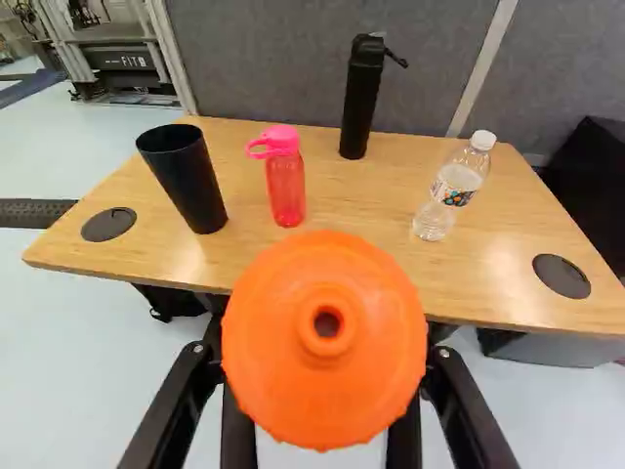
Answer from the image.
Query: Is the black cup more than 32 mm in width?
(a) Yes
(b) No
Result: (a)
Query: Between the tall black bottle located at column 361, row 98 and the pink bottle located at column 285, row 187, which is further from where the shot was taken?
(a) the tall black bottle
(b) the pink bottle
Result: (a)
Query: Which is nearer to us in this shot, the black cup or the wooden tabletop?
(a) the black cup
(b) the wooden tabletop
Result: (a)
Query: In three-dimensional space, how far apart are the tall black bottle located at column 361, row 98 and the black cup?
(a) 617 mm
(b) 405 mm
Result: (b)
